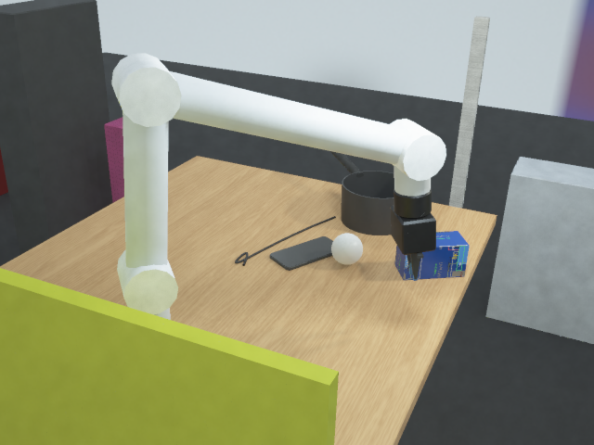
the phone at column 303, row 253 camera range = 4.7 feet
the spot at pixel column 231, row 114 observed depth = 2.9 feet
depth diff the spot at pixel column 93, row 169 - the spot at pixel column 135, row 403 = 6.6 feet
